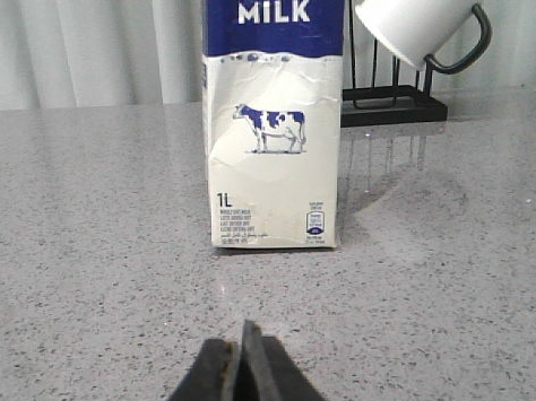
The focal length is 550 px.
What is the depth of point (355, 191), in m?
0.417
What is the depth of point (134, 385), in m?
0.232
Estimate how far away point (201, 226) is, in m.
0.375
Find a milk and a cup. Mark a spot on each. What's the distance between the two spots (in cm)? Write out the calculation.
Milk: at (273, 53), depth ≈ 28.1 cm
Cup: at (413, 28), depth ≈ 51.6 cm
Difference in the image plane ≈ 17.8 cm
Depth difference = 51.6 - 28.1 = 23.5 cm
Distance = √(difference in the image plane² + depth difference²) = √(17.8² + 23.5²) = 29.5 cm
